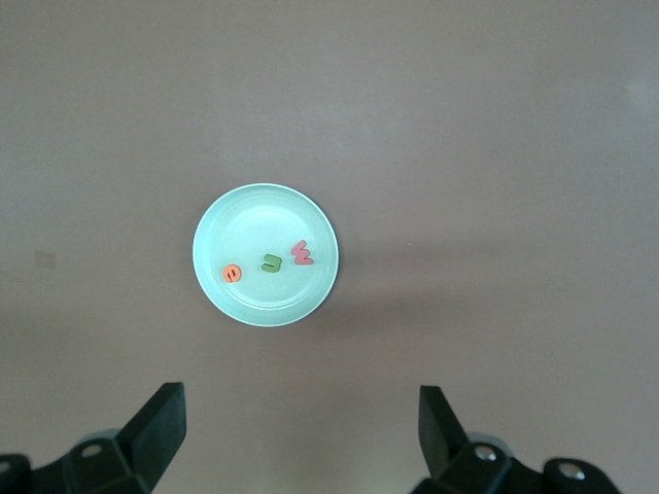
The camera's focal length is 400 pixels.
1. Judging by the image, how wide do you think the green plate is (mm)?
~199 mm
